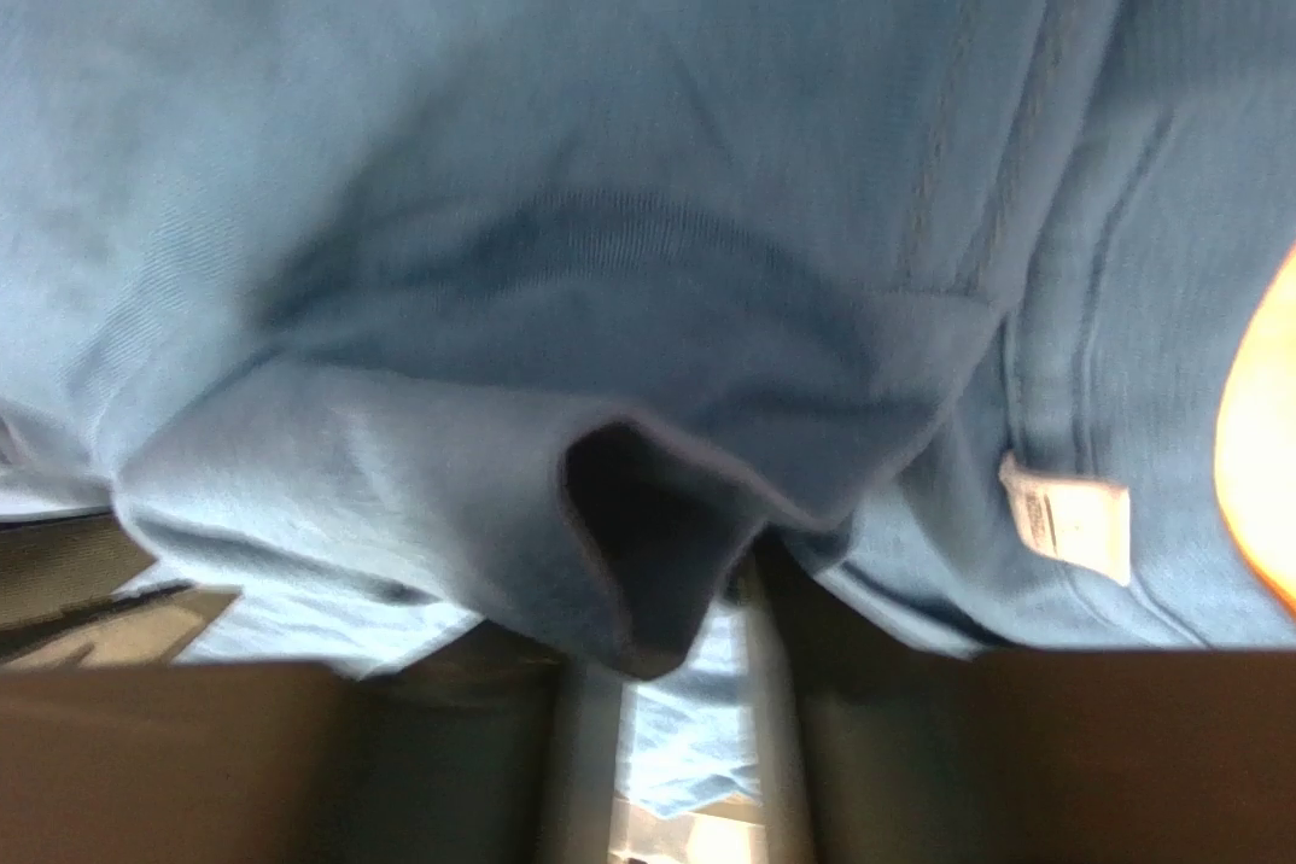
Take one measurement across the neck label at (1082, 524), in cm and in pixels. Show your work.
Real size ≈ 1.9 cm
Endpoints: (1008, 503), (1130, 538)
Size in the image = √((1130 − 1008)² + (538 − 503)²) = 127 px
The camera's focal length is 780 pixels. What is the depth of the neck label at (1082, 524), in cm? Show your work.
Distance = focal length × real size ÷ size in the image = 780 × 1.9 ÷ 127 = 11.7 cm
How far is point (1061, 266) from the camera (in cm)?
8.8
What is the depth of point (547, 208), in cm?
9.6
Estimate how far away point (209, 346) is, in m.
0.12
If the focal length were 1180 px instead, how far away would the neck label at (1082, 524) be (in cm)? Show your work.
Distance = focal length × real size ÷ size in the image = 1180 × 1.9 ÷ 127 = 17.7 cm
